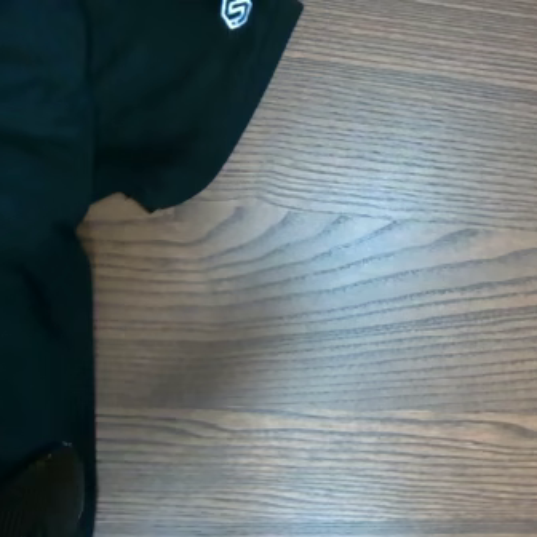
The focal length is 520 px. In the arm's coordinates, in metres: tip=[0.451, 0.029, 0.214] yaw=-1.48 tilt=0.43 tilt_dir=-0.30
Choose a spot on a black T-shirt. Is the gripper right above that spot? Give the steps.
Black T-shirt: pixel (11, 109)
Going straight down, the gripper lands at: (265, 324)
Error right in the image ≈ -0.127 m
Error up in the image ≈ 0.113 m
Image right, in the arm's axes = (cos(yaw), sin(yaw)) = (cos(-1.48), sin(-1.48)) = (0.091, -0.996)
Image up, in the arm's axes = (-sin(yaw), cos(yaw)) = (0.996, 0.091)
Move = error right * image right + error up * image up = -0.127 * (0.091, -0.996) + 0.113 * (0.996, 0.091) = (0.101, 0.137) m
New position = tip + move = (0.451, 0.029) + (0.101, 0.137) = (0.552, 0.166) m
Distance to move = sqrt(0.101^2 + 0.137^2) = 0.170 m
Lined up (within 0.02 m)? 0.170 >= 0.02, so no
